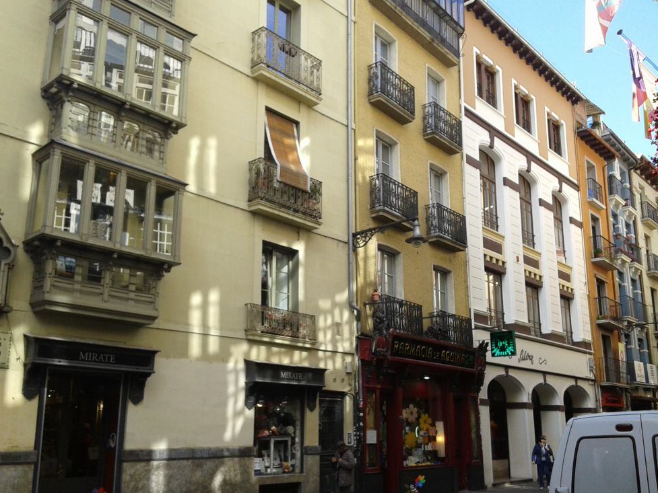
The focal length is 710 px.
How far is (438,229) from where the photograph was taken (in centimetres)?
2159

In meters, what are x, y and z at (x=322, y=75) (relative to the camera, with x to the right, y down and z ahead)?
(-0.18, -4.54, 19.03)

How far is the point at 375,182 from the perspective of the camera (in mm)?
19734

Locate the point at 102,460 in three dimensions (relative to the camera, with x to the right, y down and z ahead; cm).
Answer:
(-412, 390, 1304)

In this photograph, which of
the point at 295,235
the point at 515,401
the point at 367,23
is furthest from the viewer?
the point at 515,401

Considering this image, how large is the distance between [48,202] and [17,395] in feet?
10.3

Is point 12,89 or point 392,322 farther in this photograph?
point 392,322

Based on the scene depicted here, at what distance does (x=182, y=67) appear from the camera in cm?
1440

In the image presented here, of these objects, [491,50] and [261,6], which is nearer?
[261,6]

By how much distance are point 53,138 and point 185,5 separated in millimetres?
5281

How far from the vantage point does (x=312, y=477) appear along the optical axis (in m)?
16.1

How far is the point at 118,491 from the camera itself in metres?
12.5

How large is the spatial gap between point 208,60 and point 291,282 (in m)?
5.42

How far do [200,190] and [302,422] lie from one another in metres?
5.72

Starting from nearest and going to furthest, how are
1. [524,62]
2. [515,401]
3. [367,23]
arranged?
[367,23]
[515,401]
[524,62]

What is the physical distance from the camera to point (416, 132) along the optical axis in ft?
73.1

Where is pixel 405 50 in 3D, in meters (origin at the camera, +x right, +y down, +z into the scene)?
(2.41, -6.23, 22.66)

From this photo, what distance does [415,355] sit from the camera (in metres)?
19.3

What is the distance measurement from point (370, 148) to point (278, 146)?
382cm

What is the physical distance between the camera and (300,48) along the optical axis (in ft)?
60.2

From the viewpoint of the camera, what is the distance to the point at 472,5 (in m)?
26.5

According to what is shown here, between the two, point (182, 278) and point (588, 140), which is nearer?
point (182, 278)

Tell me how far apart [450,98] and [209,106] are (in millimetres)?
11260
